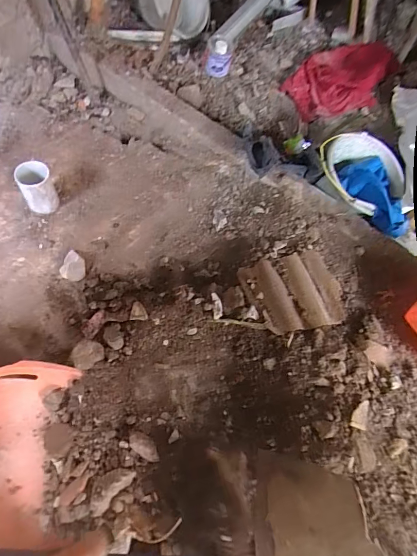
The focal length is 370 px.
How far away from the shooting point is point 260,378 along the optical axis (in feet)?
2.92

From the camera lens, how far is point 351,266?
99.7 cm

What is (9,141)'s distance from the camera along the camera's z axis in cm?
115.2

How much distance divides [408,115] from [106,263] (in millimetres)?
1039

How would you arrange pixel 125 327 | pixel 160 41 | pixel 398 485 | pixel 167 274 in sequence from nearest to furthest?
pixel 398 485
pixel 125 327
pixel 167 274
pixel 160 41

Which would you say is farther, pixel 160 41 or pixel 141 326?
pixel 160 41

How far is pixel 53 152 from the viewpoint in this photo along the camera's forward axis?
3.796 ft

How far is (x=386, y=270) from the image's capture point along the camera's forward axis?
3.195 feet

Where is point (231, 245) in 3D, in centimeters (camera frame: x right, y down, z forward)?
(6.8, -9.3, 105.3)

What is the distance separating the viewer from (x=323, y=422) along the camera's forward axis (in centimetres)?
77.9

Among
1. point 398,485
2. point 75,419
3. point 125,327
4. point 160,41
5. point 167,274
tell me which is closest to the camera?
point 398,485

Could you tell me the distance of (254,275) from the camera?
980 millimetres

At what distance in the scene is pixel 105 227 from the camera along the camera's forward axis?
1094 millimetres

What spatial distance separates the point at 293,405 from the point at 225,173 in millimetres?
692

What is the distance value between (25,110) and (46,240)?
45.2cm

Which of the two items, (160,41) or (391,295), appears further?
(160,41)

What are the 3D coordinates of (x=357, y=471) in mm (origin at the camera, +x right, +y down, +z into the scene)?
(304, 394, 744)

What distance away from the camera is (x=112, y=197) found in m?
1.12

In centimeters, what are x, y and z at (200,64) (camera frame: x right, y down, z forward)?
(-2.7, -68.0, 116.3)

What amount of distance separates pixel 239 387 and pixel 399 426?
36.3 cm

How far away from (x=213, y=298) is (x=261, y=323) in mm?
140

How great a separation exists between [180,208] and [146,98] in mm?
380

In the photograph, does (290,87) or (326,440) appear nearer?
(326,440)
